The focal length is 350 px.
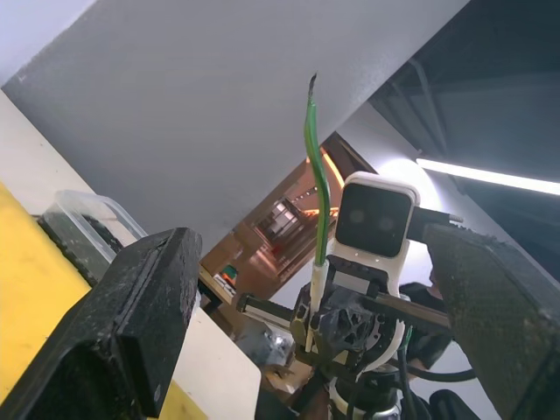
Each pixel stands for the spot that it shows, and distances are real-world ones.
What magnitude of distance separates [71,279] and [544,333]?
0.398m

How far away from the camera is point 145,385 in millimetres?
67

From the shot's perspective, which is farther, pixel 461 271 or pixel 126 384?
pixel 461 271

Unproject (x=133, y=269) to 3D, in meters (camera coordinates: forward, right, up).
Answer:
(0.073, -0.031, -0.012)

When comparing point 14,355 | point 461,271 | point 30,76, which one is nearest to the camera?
point 461,271

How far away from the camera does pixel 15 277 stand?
0.990 ft

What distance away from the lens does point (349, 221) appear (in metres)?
0.204

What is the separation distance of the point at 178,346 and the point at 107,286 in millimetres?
24

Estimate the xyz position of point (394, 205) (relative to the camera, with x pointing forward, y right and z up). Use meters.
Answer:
(0.195, 0.065, 0.004)

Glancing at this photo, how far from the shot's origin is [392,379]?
0.283 m

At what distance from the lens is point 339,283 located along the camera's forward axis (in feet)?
0.642

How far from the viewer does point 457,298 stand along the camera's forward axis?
0.087 meters

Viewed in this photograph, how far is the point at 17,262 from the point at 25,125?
0.460 meters

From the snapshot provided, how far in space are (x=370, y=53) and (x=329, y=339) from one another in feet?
2.837

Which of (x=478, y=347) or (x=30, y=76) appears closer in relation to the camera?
(x=478, y=347)

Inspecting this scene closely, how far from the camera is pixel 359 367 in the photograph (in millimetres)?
213

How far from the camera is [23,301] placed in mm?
287

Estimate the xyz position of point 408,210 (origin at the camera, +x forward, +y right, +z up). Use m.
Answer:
(0.193, 0.072, 0.001)

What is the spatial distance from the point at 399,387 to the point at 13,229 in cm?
39.9

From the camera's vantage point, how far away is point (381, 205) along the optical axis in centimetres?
19.8

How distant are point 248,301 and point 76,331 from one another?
0.179 meters

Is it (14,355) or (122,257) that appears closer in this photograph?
(122,257)

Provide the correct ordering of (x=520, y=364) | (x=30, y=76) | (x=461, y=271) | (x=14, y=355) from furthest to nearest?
(x=30, y=76) > (x=14, y=355) > (x=461, y=271) > (x=520, y=364)
